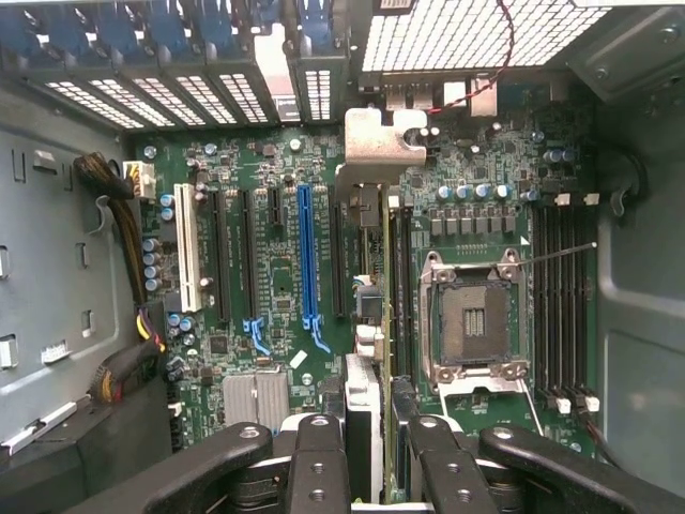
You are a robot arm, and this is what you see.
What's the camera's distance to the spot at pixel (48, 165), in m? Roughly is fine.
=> 0.21 m
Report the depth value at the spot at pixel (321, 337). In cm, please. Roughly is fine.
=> 30 cm
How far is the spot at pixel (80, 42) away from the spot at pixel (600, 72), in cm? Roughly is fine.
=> 26 cm
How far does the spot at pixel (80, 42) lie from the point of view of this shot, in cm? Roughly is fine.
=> 17 cm
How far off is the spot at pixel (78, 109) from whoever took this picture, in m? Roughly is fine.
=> 0.23 m
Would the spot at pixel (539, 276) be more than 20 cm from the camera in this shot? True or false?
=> True
